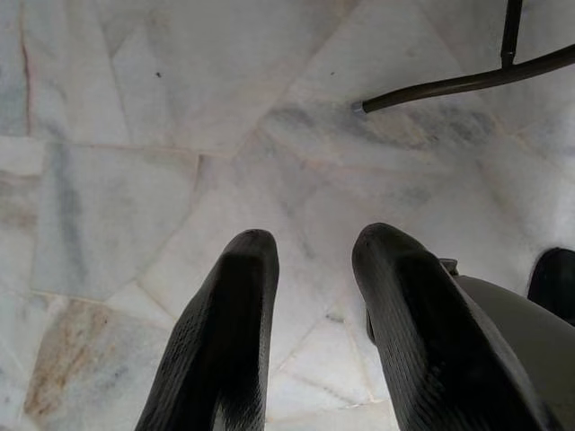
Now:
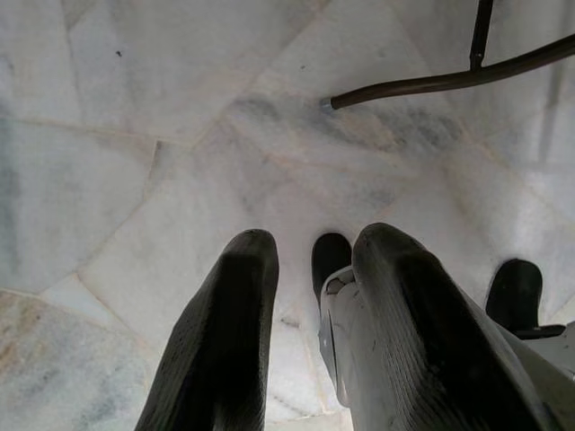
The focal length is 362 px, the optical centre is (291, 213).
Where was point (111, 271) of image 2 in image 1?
[167, 277]
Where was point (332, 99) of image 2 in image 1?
[364, 103]
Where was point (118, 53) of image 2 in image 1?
[157, 74]
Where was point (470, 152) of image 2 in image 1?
[504, 144]
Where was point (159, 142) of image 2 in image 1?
[201, 155]
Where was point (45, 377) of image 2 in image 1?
[116, 374]
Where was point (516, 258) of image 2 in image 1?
[557, 247]
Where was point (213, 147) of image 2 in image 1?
[252, 157]
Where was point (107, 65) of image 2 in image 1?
[148, 86]
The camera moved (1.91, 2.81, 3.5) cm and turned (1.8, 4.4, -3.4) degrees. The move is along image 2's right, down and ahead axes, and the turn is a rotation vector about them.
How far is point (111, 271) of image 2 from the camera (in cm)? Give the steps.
Match in image 1: (167, 277)
Lens distortion: small
With the camera's turn undone = (167, 277) rotated by (-1.8, -4.4, 3.4) degrees = (130, 282)
Shift in x = 130 − 111 = 19 px
Pixels from centre = 130 − 291 = -161 px
Depth = (focal length × move right − pixels from centre × move ahead) / shift = (362 × 1.91 − (-161) × 3.5) / 19 = (691.42 − (-563.5)) / 19 = 1254.92 / 19 = 66.0 cm
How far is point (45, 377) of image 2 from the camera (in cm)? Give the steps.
Match in image 1: (116, 374)
Lens distortion: small
With the camera's turn undone = (116, 374) rotated by (-1.8, -4.4, 3.4) degrees = (67, 383)
Shift in x = 67 − 45 = 22 px
Pixels from centre = 67 − 291 = -224 px
Depth = (focal length × move right − pixels from centre × move ahead) / shift = (362 × 1.91 − (-224) × 3.5) / 22 = (691.42 − (-784)) / 22 = 1475.42 / 22 = 67.1 cm
